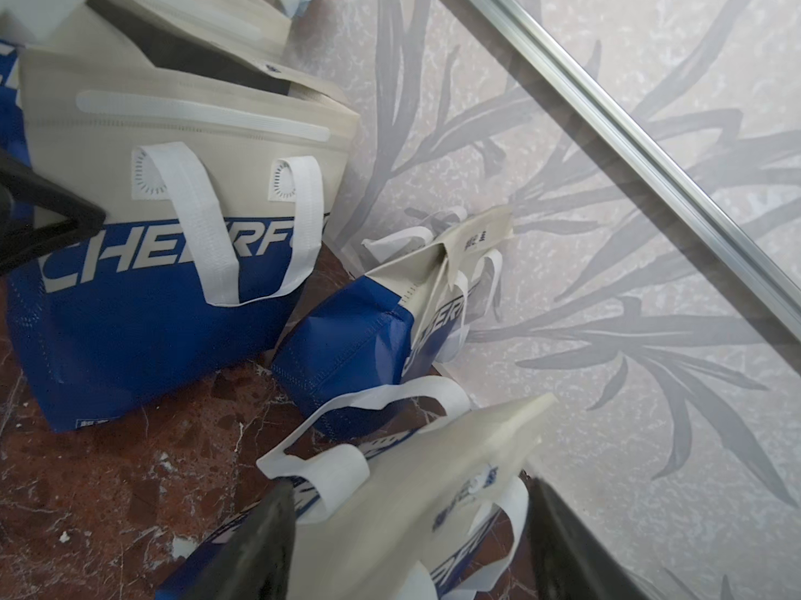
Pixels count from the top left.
If the gripper moves 10 cm in the direction it points, is it still short of the bag at (372, 337), or not?
Yes.
How far off are the gripper fingertips from the white handle at (176, 163) (cm)? Tell me briefly.
It's 21.1 cm.
How far left/right must the TCP travel to sit in line with the bag at (372, 337) (cm)? Tell me briefly.
3.8 cm to the left, approximately.
